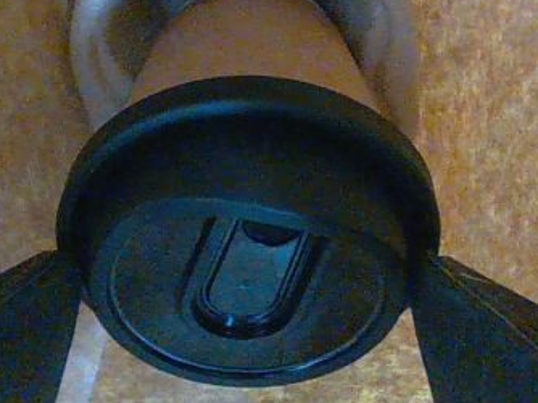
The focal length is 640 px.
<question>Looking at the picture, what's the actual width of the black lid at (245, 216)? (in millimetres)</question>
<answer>83 millimetres</answer>
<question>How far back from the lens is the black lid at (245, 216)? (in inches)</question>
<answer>4.5 inches</answer>
